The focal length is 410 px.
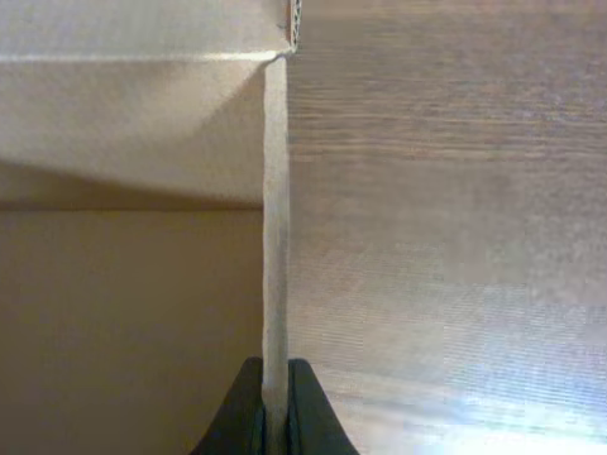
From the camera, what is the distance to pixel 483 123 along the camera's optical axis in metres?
0.267

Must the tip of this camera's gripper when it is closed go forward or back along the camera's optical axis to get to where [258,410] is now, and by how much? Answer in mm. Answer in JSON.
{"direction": "back", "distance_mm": 26}

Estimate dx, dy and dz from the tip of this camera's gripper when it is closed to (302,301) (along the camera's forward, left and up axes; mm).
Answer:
(175, -5, -14)

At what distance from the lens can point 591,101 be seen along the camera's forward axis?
0.261 metres

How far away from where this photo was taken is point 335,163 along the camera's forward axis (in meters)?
0.275

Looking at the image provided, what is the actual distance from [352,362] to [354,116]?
160mm

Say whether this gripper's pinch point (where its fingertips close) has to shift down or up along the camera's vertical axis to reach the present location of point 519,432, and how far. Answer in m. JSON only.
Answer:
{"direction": "down", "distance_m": 0.088}

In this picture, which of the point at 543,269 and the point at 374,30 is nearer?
the point at 543,269

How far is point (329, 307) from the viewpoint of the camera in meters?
0.268

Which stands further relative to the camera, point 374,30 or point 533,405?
point 374,30

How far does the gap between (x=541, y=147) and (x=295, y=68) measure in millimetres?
166

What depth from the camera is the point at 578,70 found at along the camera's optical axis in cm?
26.3

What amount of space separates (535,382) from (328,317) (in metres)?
0.128

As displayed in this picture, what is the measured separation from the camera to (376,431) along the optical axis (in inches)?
10.23

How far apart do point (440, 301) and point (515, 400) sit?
0.072m

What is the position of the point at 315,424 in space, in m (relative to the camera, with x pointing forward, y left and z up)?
(0.063, -0.002, -0.030)

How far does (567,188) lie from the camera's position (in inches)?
10.20

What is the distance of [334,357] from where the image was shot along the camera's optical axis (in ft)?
0.872

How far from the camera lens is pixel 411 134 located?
0.889 ft

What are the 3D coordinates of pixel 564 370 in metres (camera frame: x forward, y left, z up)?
(0.252, -0.155, -0.085)

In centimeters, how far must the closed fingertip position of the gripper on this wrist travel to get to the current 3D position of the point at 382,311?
18.0

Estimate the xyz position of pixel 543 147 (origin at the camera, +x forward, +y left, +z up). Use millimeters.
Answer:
(262, -148, 50)

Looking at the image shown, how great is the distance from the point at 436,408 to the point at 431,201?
0.422ft

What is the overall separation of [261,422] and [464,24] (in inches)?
11.21
